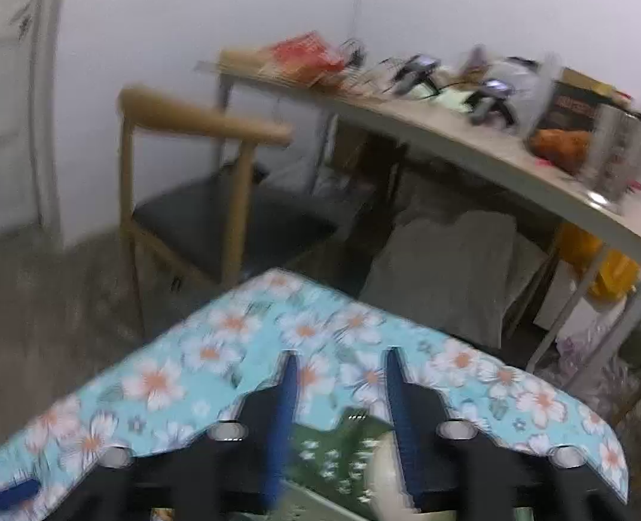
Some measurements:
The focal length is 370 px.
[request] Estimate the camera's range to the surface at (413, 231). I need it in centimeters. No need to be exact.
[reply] 107cm
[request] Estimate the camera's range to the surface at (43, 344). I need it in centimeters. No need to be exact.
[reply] 86cm
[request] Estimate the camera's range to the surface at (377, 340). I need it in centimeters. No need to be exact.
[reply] 43cm
